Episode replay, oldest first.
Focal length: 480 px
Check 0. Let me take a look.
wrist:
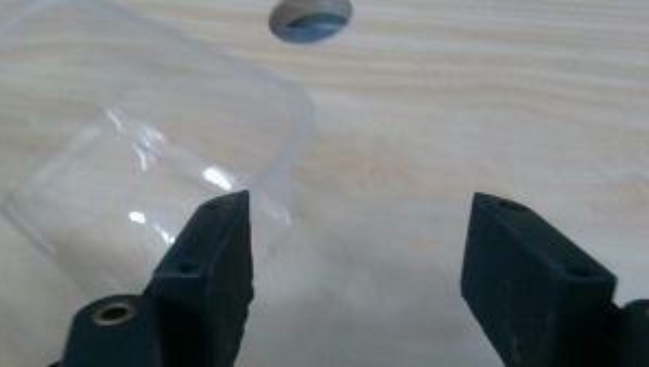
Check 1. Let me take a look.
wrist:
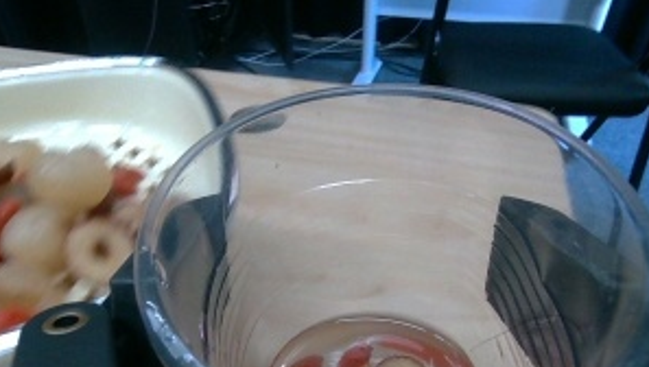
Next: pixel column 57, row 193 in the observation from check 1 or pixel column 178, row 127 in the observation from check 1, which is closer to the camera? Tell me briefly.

I'd say pixel column 57, row 193 in the observation from check 1.

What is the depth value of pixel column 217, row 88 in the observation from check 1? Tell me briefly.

Its depth is about 471 mm.

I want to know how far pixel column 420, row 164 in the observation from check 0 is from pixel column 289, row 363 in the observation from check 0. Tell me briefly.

Just about 102 mm.

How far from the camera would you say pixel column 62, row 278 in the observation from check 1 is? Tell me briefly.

127 mm, roughly.

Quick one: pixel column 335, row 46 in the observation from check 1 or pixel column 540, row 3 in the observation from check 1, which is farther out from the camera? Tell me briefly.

Pixel column 335, row 46 in the observation from check 1, by depth.

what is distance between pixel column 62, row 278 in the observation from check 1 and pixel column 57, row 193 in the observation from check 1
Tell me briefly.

About 25 mm.

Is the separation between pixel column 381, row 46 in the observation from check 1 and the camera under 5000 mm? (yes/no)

yes

